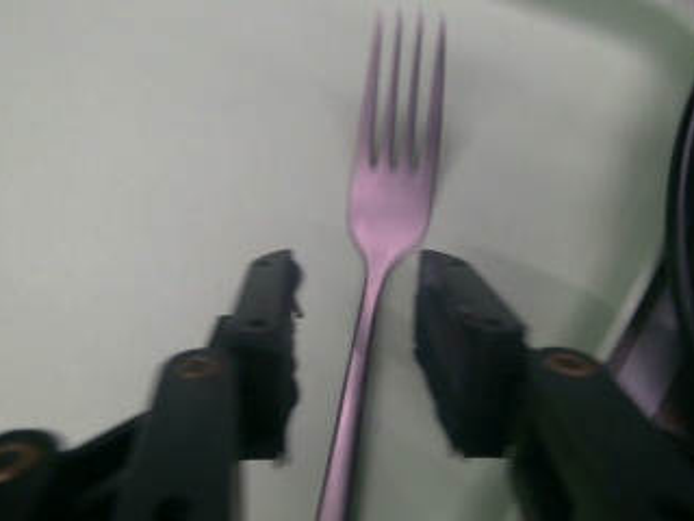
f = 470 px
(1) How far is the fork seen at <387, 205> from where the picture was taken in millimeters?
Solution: 141 mm.
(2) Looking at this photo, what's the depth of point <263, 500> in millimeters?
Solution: 135 mm.
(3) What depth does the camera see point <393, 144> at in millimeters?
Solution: 143 mm.
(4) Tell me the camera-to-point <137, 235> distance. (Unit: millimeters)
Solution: 154 mm.
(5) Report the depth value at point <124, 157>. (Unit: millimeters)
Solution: 158 mm.
